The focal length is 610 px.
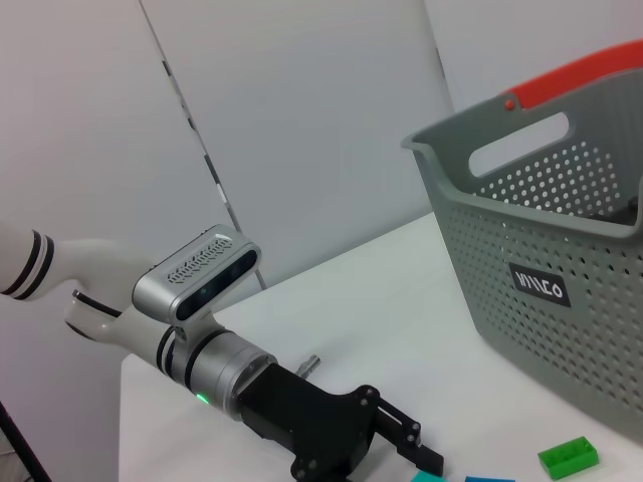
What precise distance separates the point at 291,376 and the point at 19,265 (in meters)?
0.224

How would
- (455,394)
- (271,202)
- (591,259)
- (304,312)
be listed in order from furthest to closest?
(271,202) → (304,312) → (455,394) → (591,259)

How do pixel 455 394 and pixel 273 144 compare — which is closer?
pixel 455 394

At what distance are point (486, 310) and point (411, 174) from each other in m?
0.476

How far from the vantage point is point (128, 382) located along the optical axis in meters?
0.776

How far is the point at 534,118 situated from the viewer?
576mm

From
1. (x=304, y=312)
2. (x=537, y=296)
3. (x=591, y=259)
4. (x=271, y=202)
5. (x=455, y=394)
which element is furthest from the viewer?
(x=271, y=202)

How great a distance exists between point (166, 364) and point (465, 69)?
60.2 cm

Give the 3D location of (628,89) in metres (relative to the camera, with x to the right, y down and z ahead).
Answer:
(0.282, -0.145, 0.576)

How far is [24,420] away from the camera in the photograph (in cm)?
87.6

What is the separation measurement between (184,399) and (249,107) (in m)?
0.420

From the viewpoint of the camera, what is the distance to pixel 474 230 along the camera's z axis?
45.6cm

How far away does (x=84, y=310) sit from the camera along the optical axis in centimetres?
51.8

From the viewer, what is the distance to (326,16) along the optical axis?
87.2cm

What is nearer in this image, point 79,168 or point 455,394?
point 455,394

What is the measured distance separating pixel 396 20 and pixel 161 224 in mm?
453

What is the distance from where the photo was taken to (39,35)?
0.783 m

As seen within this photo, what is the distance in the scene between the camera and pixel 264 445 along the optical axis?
1.762 ft

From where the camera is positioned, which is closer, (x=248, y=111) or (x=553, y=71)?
(x=553, y=71)

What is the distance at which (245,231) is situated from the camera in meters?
0.913

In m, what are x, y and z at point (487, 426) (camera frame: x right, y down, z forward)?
(0.118, 0.135, 0.453)

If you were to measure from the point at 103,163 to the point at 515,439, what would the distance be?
647 mm

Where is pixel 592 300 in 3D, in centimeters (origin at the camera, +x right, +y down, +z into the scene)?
(15.3, 3.3, 35.6)
